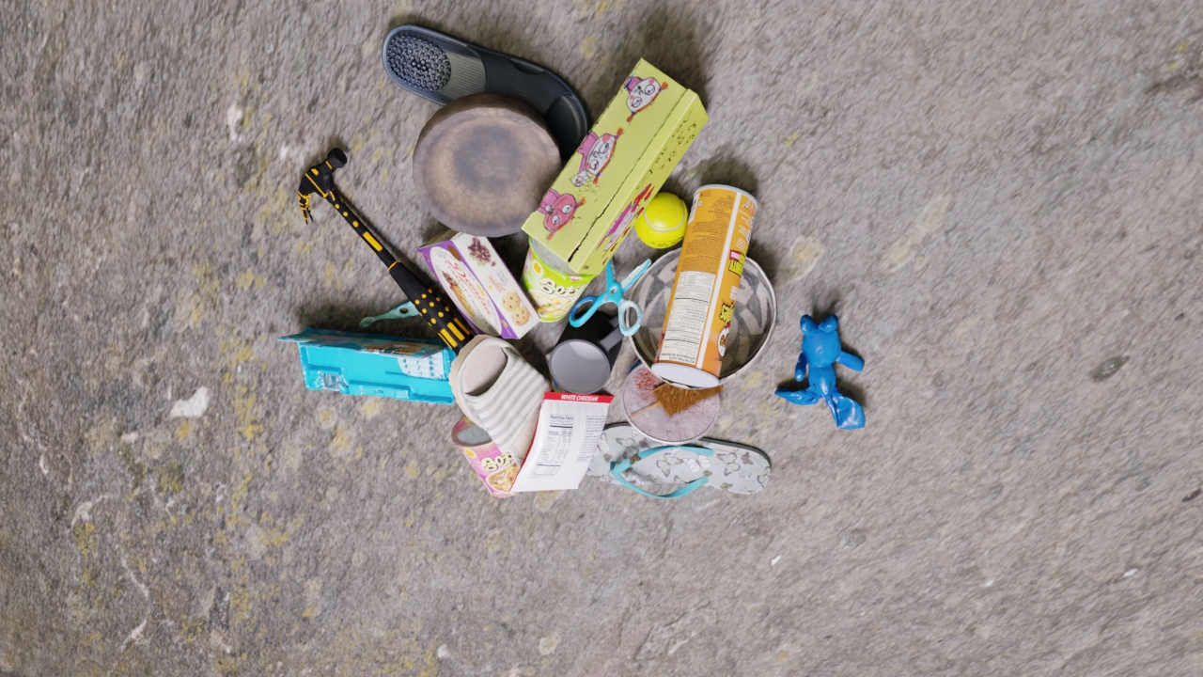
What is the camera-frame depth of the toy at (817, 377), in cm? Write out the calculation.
Opposite edges: (836, 315), (836, 425)
Physical size across the line of sight ≈ 13.5 cm
Size in the image = 425 − 315 = 110 px
Focal length ≈ 860 px
Distance from the camera = focal length × physical size / size in the image = 860 × 13.5 / 110 = 105.5 cm
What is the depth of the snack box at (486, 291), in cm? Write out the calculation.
Opposite edges: (443, 233), (518, 339)
Physical size across the line of sight ≈ 16.2 cm
Size in the image = √((518 − 443)² + (339 − 233)²) = 130 px
Distance from the camera = focal length × physical size / size in the image = 860 × 16.2 / 130 = 107.2 cm
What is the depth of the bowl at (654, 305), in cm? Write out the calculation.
Opposite edges: (629, 297), (776, 297)
Physical size across the line of sight ≈ 17.7 cm
Size in the image = 776 − 629 = 147 px
Distance from the camera = focal length × physical size / size in the image = 860 × 17.7 / 147 = 103.6 cm
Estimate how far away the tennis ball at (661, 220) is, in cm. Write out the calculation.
Opposite edges: (682, 200), (645, 245)
Physical size across the line of sight ≈ 6.8 cm
Size in the image = √((682 − 645)² + (245 − 200)²) = 58 px
Distance from the camera = focal length × physical size / size in the image = 860 × 6.8 / 58 = 100.8 cm
